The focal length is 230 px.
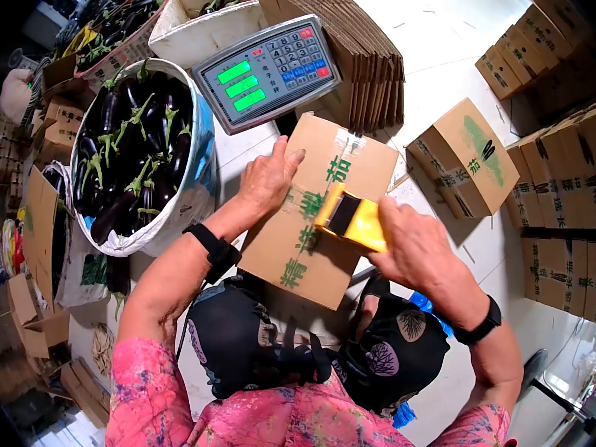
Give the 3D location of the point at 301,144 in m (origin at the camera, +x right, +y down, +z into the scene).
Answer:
(0.005, -0.132, 0.367)

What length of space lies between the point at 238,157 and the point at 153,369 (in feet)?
2.092

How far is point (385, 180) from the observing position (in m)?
0.353

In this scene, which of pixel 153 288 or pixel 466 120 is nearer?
pixel 153 288

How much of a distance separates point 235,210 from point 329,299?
201mm

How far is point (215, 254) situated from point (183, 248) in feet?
0.149

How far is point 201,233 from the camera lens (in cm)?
28.4

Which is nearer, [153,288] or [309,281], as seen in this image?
[153,288]

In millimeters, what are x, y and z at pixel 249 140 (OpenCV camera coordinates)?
(-153, -262, 680)

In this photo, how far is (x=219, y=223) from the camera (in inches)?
11.64

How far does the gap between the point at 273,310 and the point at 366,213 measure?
0.508m

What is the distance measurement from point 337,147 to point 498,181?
1.602ft

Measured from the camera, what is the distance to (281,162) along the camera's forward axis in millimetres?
346

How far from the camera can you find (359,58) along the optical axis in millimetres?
294

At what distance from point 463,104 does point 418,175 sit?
0.278m

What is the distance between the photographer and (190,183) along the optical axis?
18.06 inches

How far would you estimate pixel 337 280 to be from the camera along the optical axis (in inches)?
13.94

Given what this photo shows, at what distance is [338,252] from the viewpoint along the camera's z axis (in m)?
0.356

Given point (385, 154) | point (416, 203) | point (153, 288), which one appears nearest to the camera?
point (153, 288)

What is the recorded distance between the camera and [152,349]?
178 mm

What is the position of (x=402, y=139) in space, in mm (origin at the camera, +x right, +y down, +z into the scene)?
(333, -274, 647)

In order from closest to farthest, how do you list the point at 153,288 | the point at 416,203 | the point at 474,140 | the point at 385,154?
the point at 153,288
the point at 385,154
the point at 474,140
the point at 416,203
